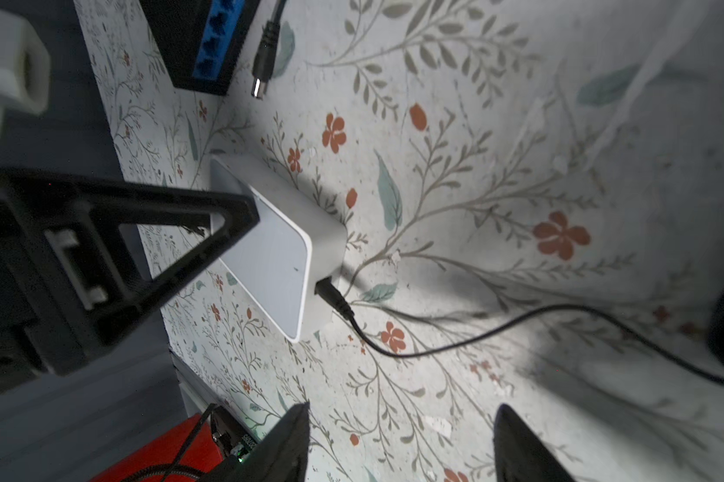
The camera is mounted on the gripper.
(1) Up or down, and how much, to bring the fingers in line with the plug at <267, 51> in the wrist camera picture? Roughly is fine. Use a full sentence.
Solution: In the gripper frame, the vertical correction needed to align with the plug at <267, 51> is 0.11 m up.
(2) Is the plug at <267, 51> to the gripper's left or to its right? Use a full sentence.
Solution: To center on the plug at <267, 51>, the arm must translate left.
(3) Distance the end effector must still advance to draw level with the plug at <267, 51>? Roughly is fine. Use a full sentence.
Solution: The gripper's remaining advance to be level with the plug at <267, 51> is 0.11 m.
